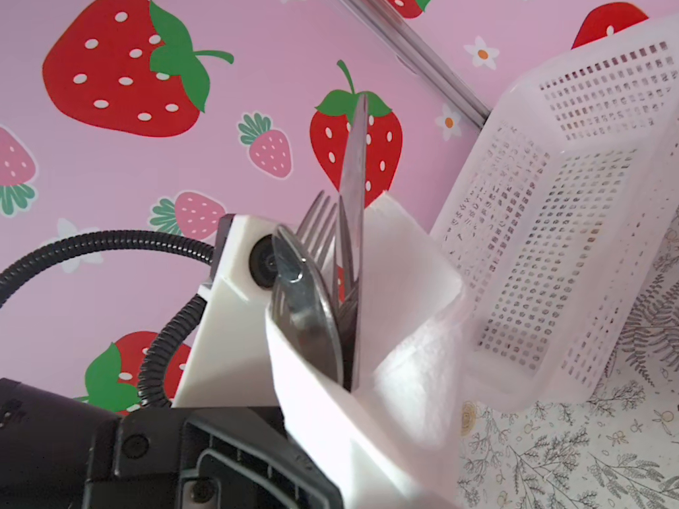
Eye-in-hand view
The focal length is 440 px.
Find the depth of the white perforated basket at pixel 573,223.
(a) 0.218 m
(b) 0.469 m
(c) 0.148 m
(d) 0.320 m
(b) 0.469 m
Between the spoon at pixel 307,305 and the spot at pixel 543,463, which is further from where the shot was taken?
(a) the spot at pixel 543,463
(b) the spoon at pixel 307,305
(a) the spot at pixel 543,463
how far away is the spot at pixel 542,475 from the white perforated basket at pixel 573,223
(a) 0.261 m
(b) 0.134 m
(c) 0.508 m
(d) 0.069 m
(a) 0.261 m
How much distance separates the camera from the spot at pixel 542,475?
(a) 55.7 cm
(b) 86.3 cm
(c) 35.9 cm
(c) 35.9 cm
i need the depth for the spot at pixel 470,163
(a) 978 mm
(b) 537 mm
(b) 537 mm
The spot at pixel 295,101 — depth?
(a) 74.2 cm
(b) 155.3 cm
(a) 74.2 cm
